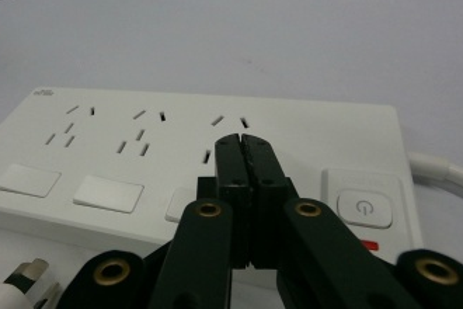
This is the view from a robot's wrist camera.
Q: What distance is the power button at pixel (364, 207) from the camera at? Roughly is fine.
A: 0.11 meters.
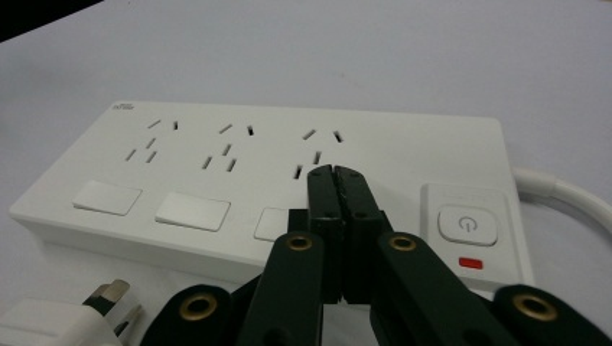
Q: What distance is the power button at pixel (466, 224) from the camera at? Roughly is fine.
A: 0.11 meters.
